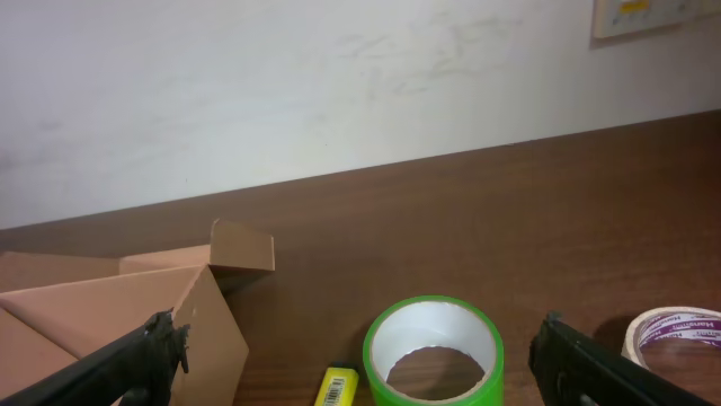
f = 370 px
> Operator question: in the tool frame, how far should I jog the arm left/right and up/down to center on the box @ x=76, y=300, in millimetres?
The gripper should go 231 mm left and 125 mm down.
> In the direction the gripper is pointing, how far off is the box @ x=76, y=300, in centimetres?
Roughly 16.2 cm ahead of the tips.
